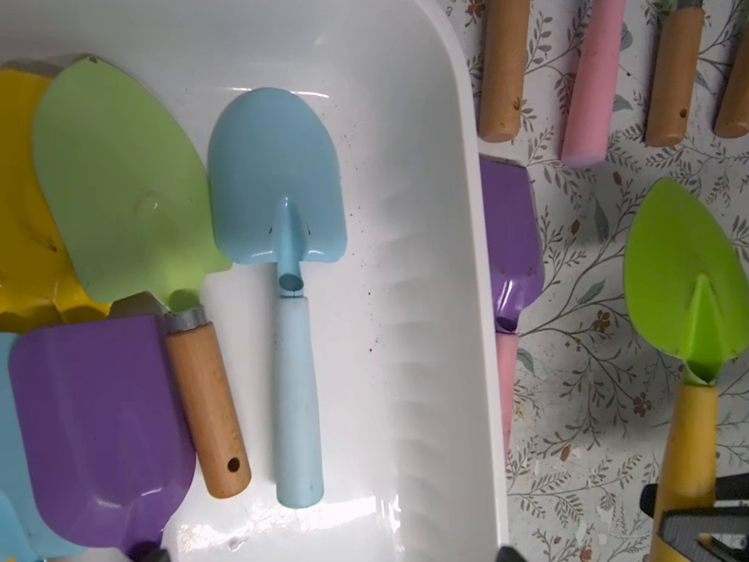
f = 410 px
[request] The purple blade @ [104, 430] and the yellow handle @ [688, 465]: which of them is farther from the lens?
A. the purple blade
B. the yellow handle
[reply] B
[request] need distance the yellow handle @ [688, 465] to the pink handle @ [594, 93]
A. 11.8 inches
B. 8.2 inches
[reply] B
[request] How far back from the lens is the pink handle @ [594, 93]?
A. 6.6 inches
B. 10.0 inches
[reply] B
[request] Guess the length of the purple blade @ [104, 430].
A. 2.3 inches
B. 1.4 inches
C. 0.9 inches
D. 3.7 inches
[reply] D
